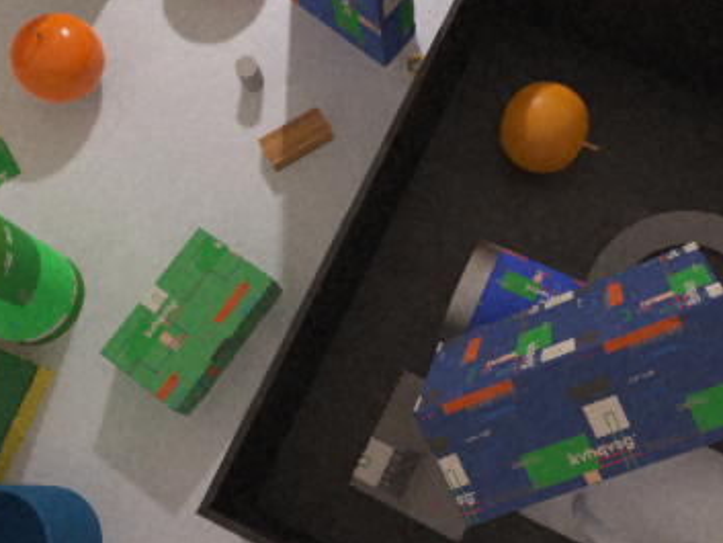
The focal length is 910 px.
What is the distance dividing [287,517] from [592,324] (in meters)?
0.27

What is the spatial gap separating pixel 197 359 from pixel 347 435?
0.357 feet

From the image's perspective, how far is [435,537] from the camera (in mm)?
587

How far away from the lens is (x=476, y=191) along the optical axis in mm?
638

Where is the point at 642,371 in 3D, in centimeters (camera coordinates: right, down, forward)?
(12.2, 4.4, 39.7)

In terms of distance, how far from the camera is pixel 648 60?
0.64 m

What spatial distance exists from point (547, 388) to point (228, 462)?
18.1 cm

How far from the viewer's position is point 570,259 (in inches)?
24.44

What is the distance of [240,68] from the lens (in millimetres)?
649

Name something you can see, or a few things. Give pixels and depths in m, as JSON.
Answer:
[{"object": "box", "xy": [191, 322], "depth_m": 0.598}]

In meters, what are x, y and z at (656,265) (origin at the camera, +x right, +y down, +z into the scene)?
(0.151, -0.003, 0.463)

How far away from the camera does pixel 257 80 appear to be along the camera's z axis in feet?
2.16

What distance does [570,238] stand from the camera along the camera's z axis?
2.047 ft

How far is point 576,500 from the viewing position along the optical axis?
1.587 ft
